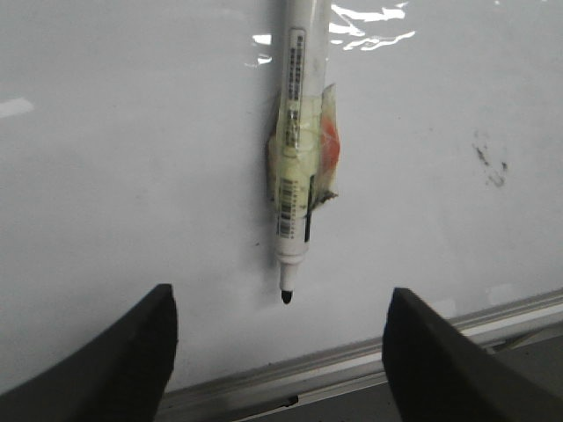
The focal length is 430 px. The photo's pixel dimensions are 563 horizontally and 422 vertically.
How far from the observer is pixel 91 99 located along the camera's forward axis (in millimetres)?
161

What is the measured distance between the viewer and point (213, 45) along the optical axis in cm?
16.1

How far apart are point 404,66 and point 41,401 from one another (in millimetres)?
162

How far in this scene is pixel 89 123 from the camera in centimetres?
16.4

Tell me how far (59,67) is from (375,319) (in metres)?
0.176

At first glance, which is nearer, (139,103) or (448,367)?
(448,367)

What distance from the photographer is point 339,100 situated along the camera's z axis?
0.579 ft

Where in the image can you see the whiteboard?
(124, 176)

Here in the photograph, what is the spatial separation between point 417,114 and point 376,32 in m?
0.038

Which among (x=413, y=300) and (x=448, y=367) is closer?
(x=448, y=367)

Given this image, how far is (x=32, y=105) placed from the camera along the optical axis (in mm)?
159

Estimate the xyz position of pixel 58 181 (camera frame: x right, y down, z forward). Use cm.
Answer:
(-8.7, -0.5, 16.9)

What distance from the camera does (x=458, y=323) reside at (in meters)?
0.225

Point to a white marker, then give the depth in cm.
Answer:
[298, 158], 15.6 cm

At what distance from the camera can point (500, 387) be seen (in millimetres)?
71

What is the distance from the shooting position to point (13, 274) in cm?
17.9

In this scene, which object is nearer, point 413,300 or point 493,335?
point 413,300

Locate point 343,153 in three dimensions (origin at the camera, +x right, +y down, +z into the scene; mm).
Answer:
(26, -17, 184)

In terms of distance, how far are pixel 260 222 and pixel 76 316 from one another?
0.295 ft
